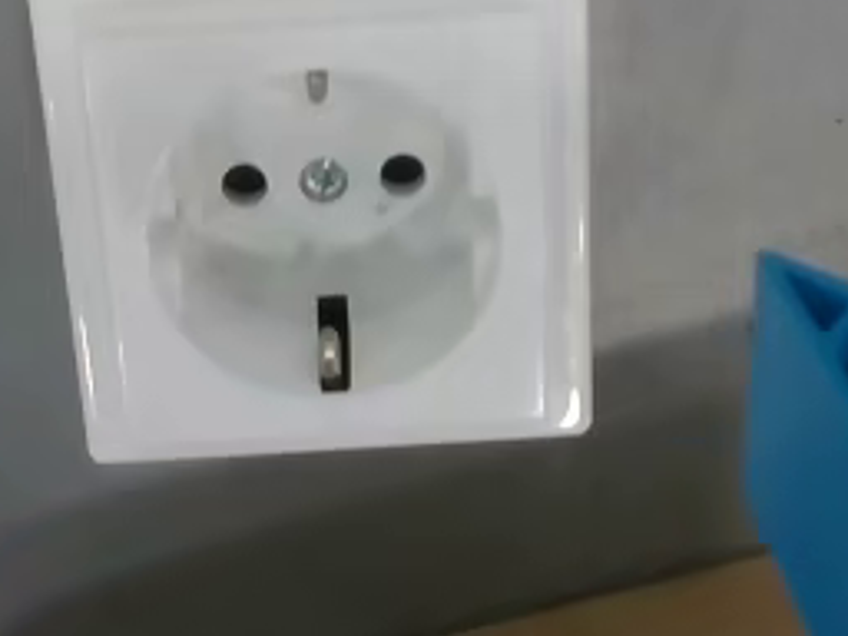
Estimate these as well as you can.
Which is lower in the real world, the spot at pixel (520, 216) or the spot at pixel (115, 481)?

the spot at pixel (115, 481)

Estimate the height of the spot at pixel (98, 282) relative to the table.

0.047 m

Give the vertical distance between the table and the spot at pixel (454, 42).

0.049 m

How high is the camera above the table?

0.255 m

